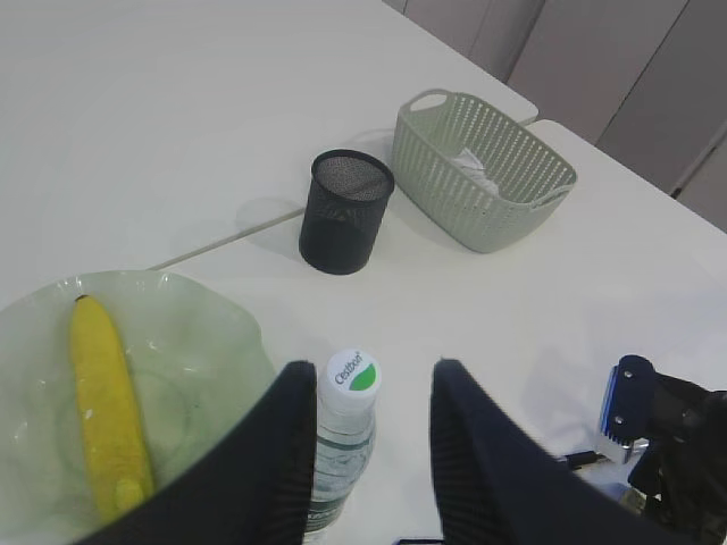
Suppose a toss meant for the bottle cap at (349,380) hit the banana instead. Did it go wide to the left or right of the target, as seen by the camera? left
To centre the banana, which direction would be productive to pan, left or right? left
